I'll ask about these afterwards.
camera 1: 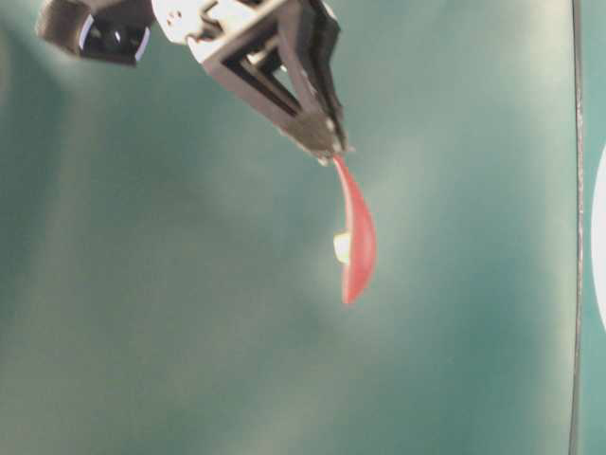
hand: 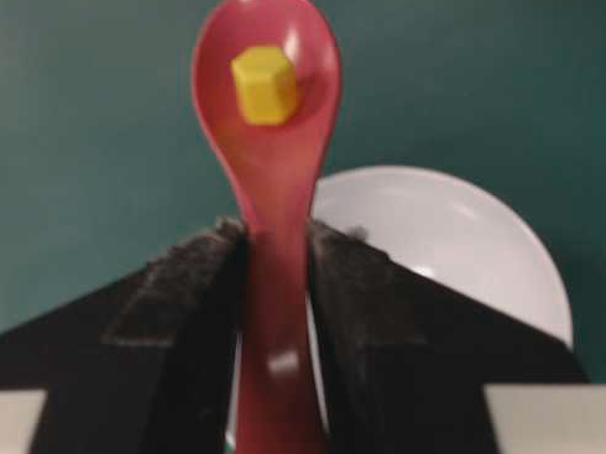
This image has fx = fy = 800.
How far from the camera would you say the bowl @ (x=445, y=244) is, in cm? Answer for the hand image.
38.0 cm
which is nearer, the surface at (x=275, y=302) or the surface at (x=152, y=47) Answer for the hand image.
the surface at (x=275, y=302)
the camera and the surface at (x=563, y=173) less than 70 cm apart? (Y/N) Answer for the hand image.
Y
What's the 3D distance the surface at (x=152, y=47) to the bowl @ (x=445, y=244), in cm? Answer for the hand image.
24.0 cm
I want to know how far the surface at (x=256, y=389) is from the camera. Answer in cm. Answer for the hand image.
15.3 cm
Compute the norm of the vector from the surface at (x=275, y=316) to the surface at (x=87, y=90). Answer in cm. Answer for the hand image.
38.7 cm
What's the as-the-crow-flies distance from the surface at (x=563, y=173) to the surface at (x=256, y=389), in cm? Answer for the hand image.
30.9 cm
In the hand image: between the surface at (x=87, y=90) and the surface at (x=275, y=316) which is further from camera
the surface at (x=87, y=90)
